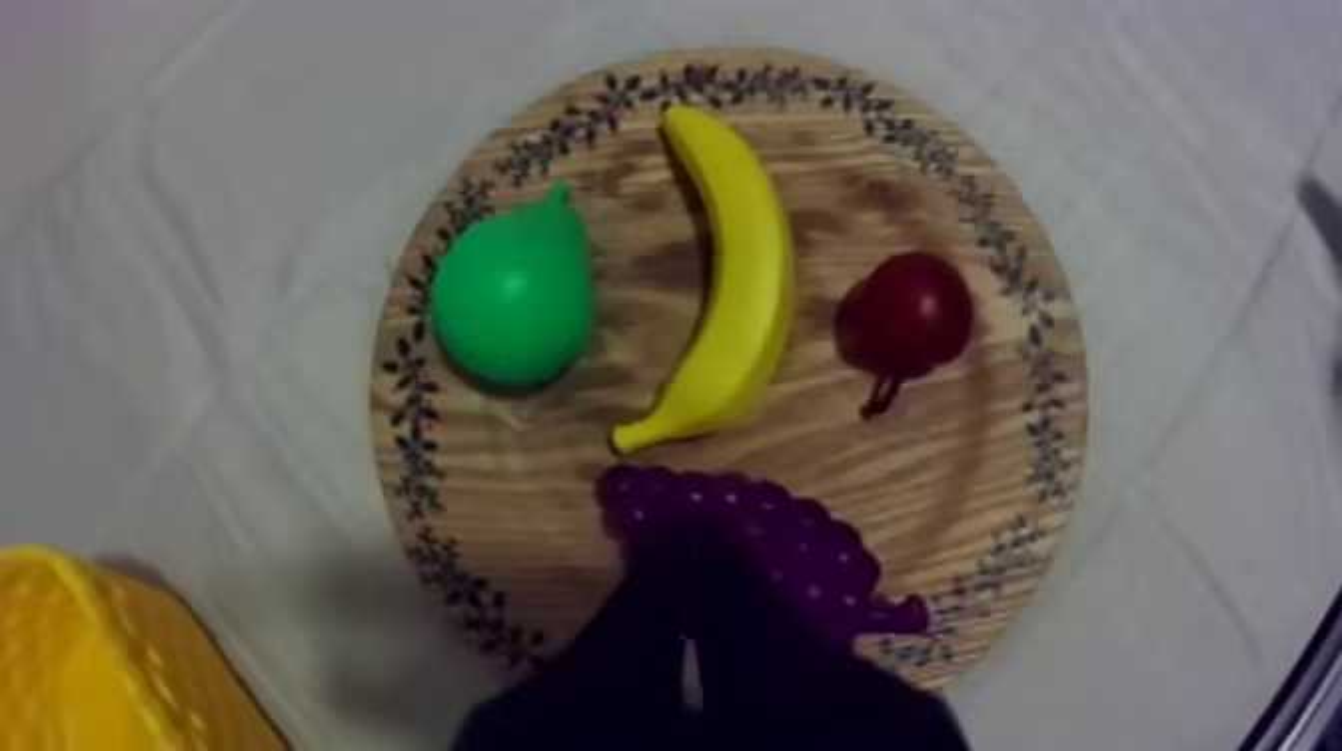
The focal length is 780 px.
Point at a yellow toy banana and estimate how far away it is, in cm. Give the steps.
Position in the image: (723, 372)
Opposite edges: (692, 433), (740, 137)
Size in pixels = √((740 - 692)² + (433 - 137)²) = 300 px
Real size ≈ 12.8 cm
Distance = focal length × real size / size in pixels = 780 × 12.8 / 300 = 33.3 cm
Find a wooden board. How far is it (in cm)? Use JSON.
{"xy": [947, 476], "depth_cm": 32.7}
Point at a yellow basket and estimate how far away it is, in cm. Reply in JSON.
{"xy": [170, 694], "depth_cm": 22.9}
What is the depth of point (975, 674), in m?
0.315
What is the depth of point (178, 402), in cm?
34.6
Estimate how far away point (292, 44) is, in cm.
38.3
